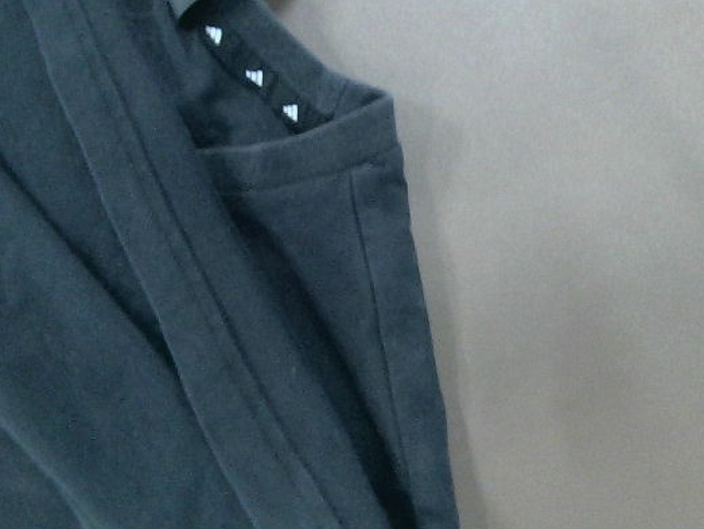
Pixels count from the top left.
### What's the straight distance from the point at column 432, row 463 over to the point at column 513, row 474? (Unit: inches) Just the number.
1.0

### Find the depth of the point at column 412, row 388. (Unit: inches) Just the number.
7.2

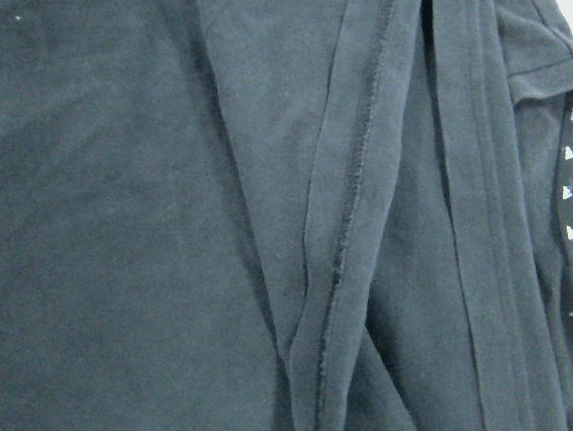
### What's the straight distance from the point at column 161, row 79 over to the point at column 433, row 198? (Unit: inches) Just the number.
5.1

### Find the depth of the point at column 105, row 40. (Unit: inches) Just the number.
7.7

